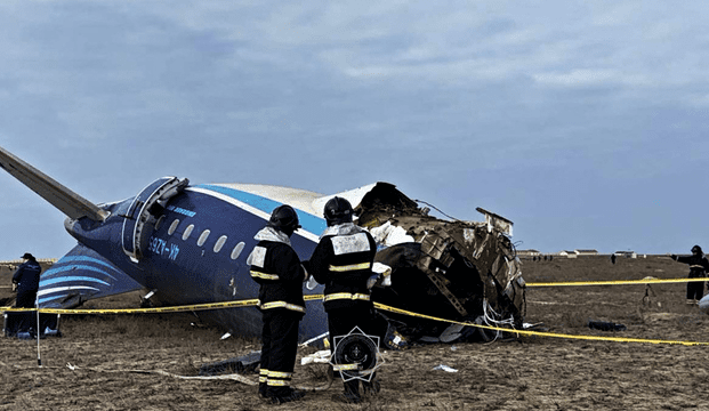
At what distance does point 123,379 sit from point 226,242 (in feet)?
18.1

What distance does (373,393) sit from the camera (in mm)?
9862

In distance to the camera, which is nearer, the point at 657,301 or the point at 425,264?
the point at 425,264

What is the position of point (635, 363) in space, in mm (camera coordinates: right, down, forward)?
(5271, 2969, 13000)

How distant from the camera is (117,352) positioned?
1572 cm

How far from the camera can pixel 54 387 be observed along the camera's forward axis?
11.2 meters

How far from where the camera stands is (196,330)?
1900cm

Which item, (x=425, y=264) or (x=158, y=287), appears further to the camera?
(x=158, y=287)

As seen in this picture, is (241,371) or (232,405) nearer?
(232,405)

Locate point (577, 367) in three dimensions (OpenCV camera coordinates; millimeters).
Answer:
(4063, 2949, 12634)

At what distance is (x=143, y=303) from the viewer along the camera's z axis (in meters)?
23.5

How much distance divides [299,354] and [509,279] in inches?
214

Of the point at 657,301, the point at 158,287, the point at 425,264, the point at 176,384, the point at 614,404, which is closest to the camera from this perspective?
the point at 614,404

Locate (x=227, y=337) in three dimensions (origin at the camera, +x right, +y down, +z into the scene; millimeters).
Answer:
(-3140, 3267, 17099)

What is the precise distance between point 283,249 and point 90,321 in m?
15.5

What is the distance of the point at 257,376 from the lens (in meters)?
11.7

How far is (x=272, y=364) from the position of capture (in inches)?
376

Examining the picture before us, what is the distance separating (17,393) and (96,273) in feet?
39.6

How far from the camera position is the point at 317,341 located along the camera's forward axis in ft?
47.3

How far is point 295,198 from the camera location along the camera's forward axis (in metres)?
18.4

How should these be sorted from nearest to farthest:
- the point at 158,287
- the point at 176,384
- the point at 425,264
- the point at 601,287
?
1. the point at 176,384
2. the point at 425,264
3. the point at 158,287
4. the point at 601,287

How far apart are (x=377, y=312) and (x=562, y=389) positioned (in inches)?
213

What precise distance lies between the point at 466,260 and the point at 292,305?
7.04 m
